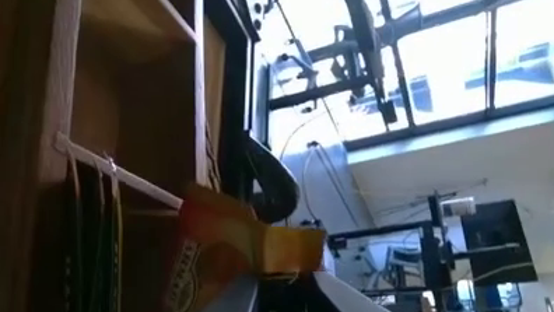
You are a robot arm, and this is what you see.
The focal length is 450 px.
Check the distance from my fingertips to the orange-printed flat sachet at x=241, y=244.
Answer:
0.6 in.
